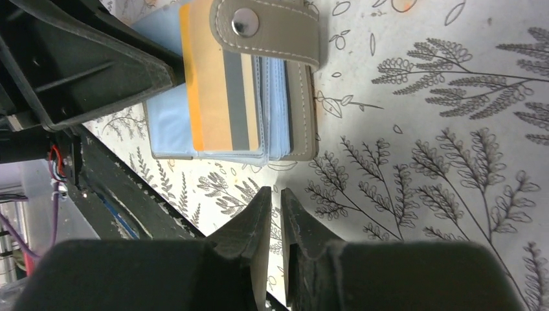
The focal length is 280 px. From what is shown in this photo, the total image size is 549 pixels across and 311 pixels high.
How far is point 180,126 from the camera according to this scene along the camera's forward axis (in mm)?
190

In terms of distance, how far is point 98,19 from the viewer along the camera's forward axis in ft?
0.59

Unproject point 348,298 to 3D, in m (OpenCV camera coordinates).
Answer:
(0.009, 0.017, 0.035)

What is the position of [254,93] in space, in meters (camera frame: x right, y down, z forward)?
(-0.012, -0.033, 0.141)

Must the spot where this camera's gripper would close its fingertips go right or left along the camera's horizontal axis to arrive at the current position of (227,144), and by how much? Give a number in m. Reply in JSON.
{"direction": "left", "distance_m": 0.027}

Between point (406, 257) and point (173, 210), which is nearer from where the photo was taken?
point (406, 257)

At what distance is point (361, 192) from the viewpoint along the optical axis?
12.6 cm

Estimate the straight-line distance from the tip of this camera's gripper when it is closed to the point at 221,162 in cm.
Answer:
5.2

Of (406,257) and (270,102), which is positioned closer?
(406,257)

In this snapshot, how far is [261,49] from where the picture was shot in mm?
107

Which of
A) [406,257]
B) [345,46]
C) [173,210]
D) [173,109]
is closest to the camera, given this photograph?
[406,257]

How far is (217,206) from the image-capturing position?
0.19 meters

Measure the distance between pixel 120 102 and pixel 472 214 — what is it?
0.18 m

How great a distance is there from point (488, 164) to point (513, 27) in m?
0.04

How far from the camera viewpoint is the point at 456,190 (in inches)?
4.02

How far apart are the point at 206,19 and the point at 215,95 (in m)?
0.04

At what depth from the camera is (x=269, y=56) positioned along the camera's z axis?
0.11 metres

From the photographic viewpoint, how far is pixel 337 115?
0.13 meters

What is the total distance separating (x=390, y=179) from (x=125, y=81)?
0.15 m

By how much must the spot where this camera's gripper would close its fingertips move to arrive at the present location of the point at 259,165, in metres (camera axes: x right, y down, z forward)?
(-0.009, -0.014, 0.012)

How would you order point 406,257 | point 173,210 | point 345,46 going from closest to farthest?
point 406,257
point 345,46
point 173,210

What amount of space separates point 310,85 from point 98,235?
35.6 cm

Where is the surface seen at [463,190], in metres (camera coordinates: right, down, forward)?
(0.068, 0.011, 0.101)

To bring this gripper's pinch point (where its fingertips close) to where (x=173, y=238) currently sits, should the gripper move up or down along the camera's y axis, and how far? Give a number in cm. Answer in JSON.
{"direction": "down", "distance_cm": 4.9}

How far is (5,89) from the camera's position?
0.16 m

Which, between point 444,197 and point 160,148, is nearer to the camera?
point 444,197

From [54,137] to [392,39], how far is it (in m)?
0.46
